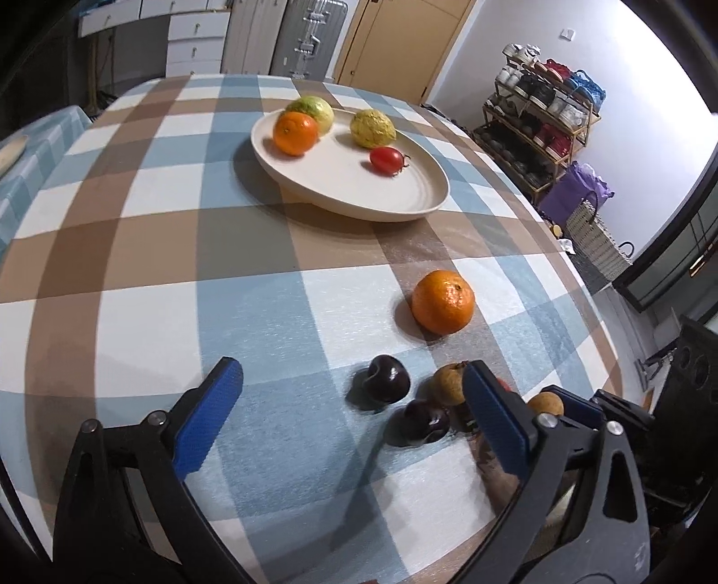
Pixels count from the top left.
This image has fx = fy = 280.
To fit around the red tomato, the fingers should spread 3.9 cm.
